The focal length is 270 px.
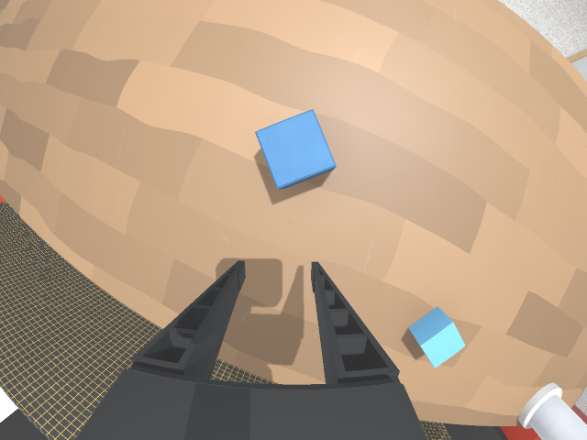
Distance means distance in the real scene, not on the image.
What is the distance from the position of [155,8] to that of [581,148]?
55.8 cm

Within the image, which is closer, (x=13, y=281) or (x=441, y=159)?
(x=441, y=159)

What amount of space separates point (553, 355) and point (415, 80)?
430 mm

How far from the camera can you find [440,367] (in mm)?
237

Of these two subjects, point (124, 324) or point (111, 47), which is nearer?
point (111, 47)

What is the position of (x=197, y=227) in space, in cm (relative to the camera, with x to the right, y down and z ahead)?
(-8.9, 0.7, 23.9)

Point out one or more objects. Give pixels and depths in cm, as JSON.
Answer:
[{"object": "block", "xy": [437, 336], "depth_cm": 19.6}, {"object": "cube", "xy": [295, 149], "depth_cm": 18.0}]

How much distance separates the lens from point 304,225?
23.1 cm

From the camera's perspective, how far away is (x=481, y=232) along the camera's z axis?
21.8 cm

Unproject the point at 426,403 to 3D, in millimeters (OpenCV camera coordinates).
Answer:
(163, 225, 244)

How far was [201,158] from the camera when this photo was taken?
0.23 m

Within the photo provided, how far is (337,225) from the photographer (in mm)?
228

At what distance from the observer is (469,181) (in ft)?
0.70

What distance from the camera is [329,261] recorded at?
232mm

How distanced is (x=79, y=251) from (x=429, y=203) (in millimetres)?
395

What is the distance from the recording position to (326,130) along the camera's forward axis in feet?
0.72

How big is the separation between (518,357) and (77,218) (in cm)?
58.7
